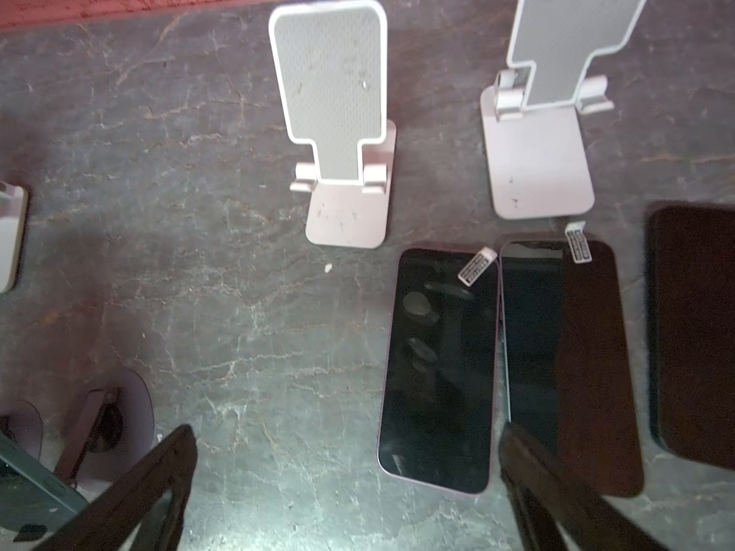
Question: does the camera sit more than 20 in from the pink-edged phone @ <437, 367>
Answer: No.

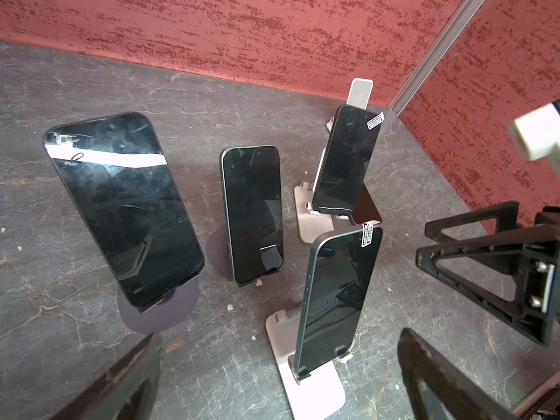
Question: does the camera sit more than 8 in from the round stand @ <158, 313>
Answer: Yes.

